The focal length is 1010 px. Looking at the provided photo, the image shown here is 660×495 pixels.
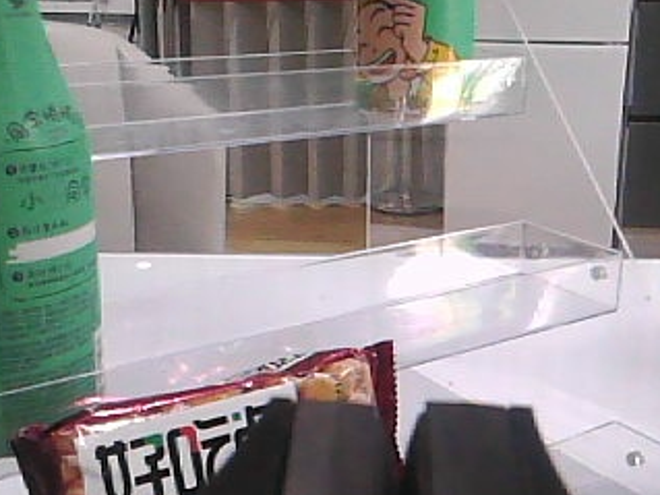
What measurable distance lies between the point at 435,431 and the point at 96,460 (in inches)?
9.95

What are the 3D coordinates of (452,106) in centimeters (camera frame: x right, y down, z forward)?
(6.3, -7.3, 52.3)

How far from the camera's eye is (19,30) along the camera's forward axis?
35.0 centimetres

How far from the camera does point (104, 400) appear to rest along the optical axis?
368 mm

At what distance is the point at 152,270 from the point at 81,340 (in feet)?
1.762

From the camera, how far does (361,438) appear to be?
0.107 meters

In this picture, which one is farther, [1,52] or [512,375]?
[512,375]

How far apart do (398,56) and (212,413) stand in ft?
0.785

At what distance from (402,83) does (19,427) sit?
24.9 centimetres

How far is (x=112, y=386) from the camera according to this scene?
0.379 m

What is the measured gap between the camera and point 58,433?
1.100 feet

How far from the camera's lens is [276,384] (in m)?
0.371

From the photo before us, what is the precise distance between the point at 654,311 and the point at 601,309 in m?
0.310

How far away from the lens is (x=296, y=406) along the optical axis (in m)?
0.111

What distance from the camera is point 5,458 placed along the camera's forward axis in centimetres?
36.8

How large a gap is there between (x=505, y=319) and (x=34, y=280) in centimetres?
22.5

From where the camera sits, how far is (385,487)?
0.325ft

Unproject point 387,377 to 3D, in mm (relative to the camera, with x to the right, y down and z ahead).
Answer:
(23, 52, 404)

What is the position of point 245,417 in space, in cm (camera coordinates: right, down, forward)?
(-3.0, 6.0, 36.3)
